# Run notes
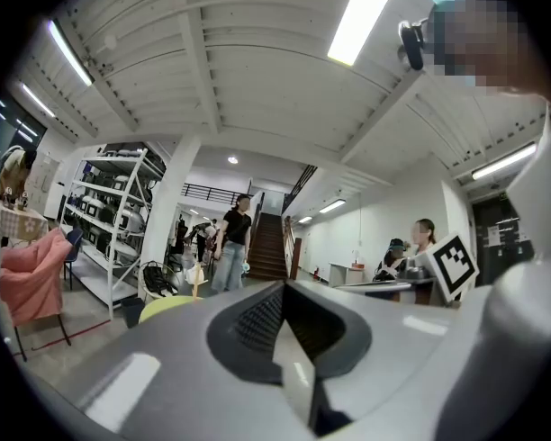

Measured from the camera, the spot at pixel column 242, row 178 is 7.3 metres away.
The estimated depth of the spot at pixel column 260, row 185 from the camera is 7.1 metres.
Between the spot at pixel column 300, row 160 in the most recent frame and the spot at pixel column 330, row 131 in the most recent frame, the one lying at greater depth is the spot at pixel column 300, row 160 in the most recent frame.
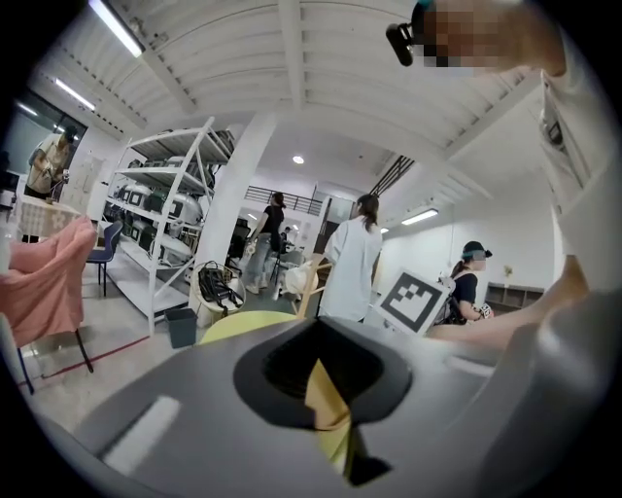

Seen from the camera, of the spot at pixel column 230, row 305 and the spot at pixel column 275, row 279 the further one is the spot at pixel column 275, row 279.
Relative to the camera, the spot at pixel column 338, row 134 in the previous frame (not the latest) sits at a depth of 1.6 metres.
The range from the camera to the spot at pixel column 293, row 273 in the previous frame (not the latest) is 3.4 metres.
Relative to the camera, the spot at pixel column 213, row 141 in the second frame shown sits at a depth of 1.1 metres.
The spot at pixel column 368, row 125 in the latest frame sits 1.4 metres from the camera.
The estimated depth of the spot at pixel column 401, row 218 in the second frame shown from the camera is 3.7 metres.
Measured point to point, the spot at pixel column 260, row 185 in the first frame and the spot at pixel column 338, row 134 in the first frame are 5.8 metres apart.
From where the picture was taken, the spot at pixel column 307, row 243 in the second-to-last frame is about 5.6 metres away.
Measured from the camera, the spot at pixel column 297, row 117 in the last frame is 1.4 metres away.
